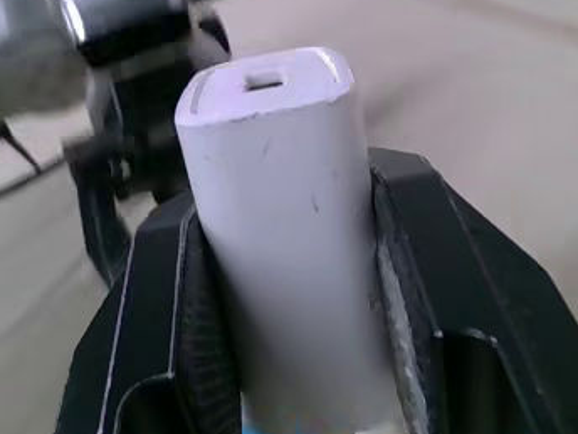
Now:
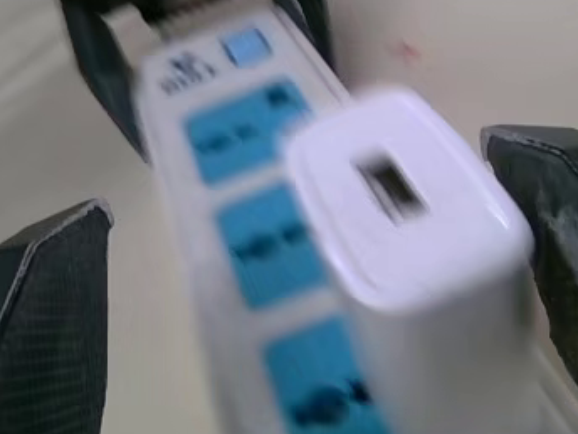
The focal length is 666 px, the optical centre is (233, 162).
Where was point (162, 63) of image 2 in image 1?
hidden
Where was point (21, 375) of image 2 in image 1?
on the gripper
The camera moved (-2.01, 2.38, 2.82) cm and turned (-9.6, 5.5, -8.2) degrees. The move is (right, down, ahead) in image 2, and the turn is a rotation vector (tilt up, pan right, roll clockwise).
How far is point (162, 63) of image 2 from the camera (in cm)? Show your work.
In image 1: hidden, so can't triangulate
Estimated depth: about 20.7 cm
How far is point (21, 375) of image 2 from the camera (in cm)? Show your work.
In image 1: it moves with the camera, so can't triangulate
Estimated depth: about 6.8 cm
